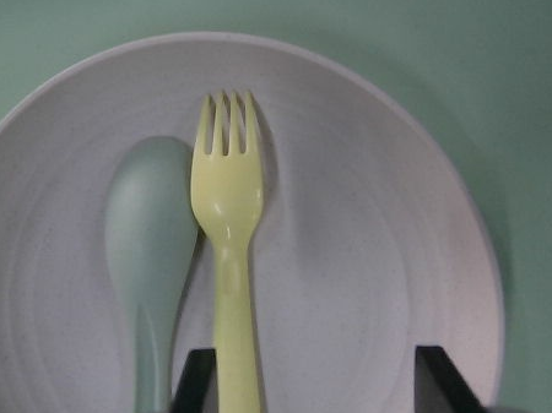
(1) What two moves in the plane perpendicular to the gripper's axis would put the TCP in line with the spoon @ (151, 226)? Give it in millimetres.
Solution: 55 mm to the left; 35 mm up
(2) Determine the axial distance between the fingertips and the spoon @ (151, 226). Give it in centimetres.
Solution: 4.4 cm
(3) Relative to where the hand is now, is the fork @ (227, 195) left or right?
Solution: left
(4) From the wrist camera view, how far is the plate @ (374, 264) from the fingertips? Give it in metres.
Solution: 0.061 m
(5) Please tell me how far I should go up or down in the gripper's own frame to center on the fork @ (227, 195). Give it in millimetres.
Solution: 46 mm up
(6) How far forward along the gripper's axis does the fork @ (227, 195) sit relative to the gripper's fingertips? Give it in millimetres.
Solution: 45 mm
